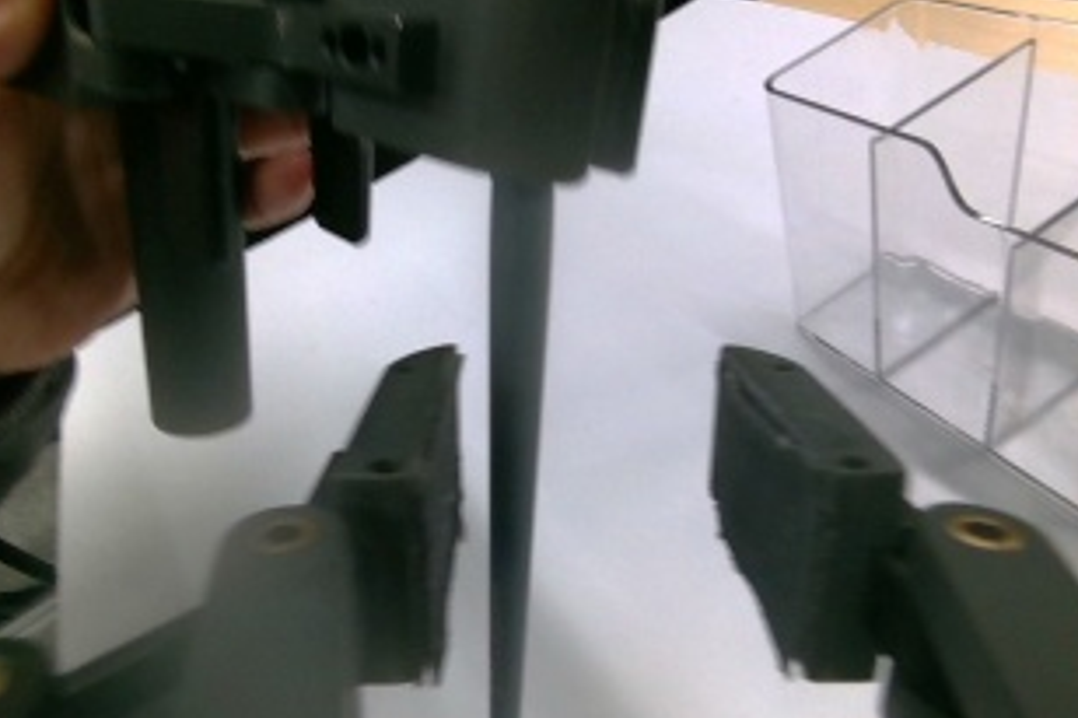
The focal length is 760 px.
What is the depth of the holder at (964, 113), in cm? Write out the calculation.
True span: about 12.6 cm
Opposite edges: (1016, 15), (1016, 467)
Apparent span = 467 - 15 = 452 px
Depth = focal length * true span / apparent span = 760 * 12.6 / 452 = 21.2 cm
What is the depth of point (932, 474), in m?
0.232
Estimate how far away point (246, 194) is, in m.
0.178
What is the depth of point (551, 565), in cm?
25.3
